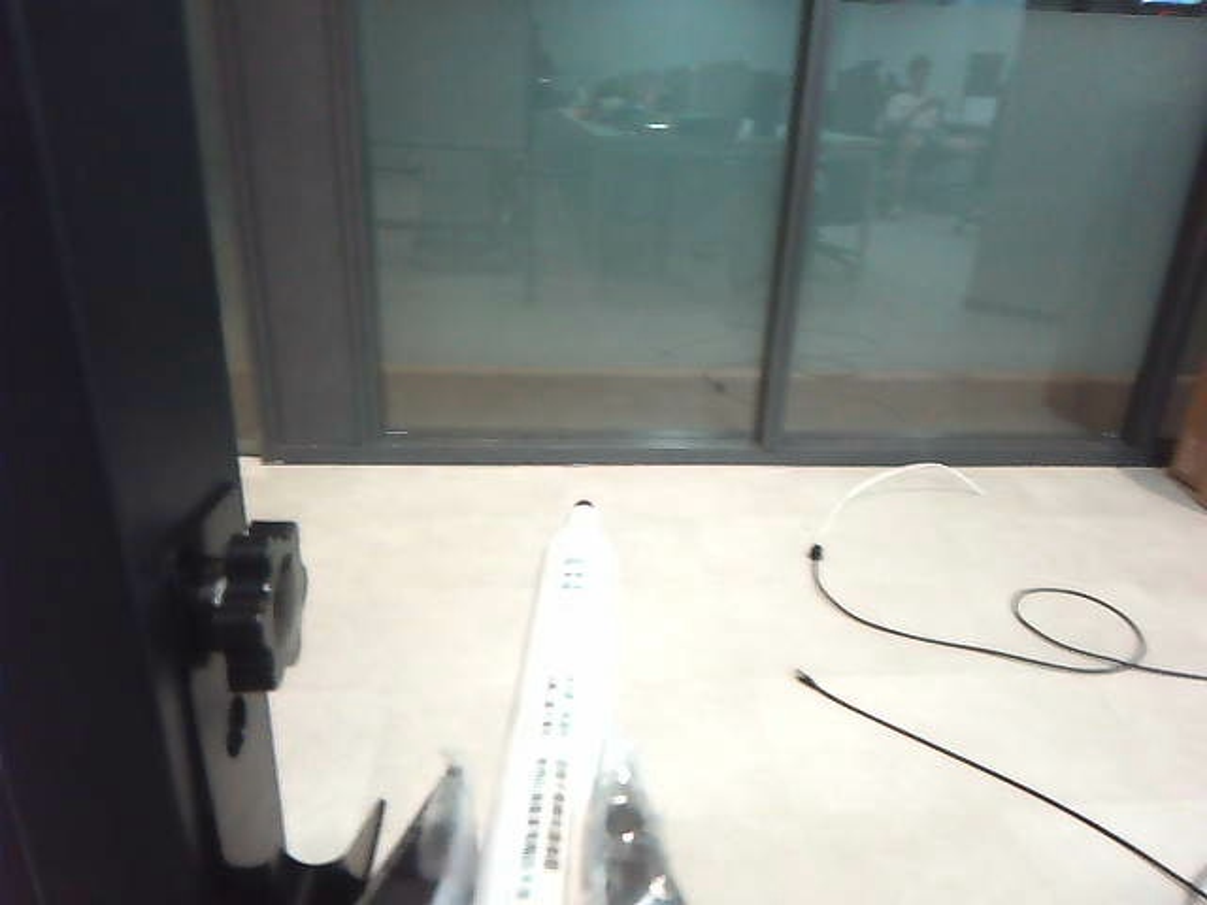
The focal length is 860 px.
Based on the photo, the length of the black knob is estimated at 2.2 cm.
